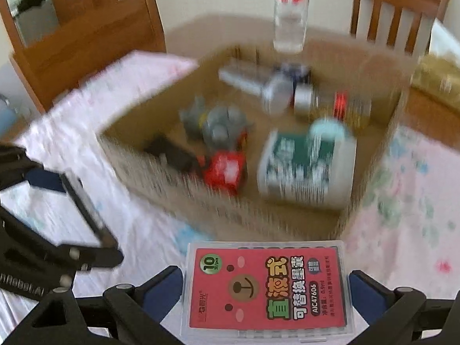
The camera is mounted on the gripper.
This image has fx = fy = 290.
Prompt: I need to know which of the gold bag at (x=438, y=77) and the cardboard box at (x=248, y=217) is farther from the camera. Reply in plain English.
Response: Of the gold bag at (x=438, y=77) and the cardboard box at (x=248, y=217), the one with the larger depth is the gold bag.

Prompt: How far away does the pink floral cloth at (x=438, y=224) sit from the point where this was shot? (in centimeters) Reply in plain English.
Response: The pink floral cloth at (x=438, y=224) appears at a camera distance of 28.1 centimeters.

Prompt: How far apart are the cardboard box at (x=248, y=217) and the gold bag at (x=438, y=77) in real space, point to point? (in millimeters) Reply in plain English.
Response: The straight-line distance between the cardboard box at (x=248, y=217) and the gold bag at (x=438, y=77) is 425 millimeters.

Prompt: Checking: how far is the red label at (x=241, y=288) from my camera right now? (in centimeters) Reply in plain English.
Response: The z-distance from the camera to the red label at (x=241, y=288) is 13.1 centimeters.

